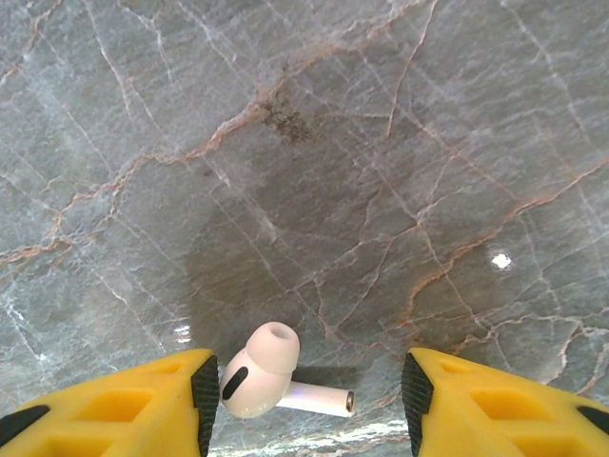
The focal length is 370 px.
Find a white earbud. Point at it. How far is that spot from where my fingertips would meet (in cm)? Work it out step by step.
Where the fingertips would meet: pixel (309, 365), depth ≈ 9.3 cm
White earbud: pixel (258, 379), depth ≈ 8.5 cm
Ahead = object depth - fingertip depth = 8.5 - 9.3 = -0.8 cm
Right of the fingertips ≈ -1.2 cm
Down from the fingertips ≈ 0.0 cm
Straight-line distance = √(ahead² + right² + down²) = √((-0.8)² + (-1.2)² + 0.0²) = 1.4 cm
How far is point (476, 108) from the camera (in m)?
0.073
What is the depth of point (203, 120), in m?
0.079
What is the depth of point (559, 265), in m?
0.080
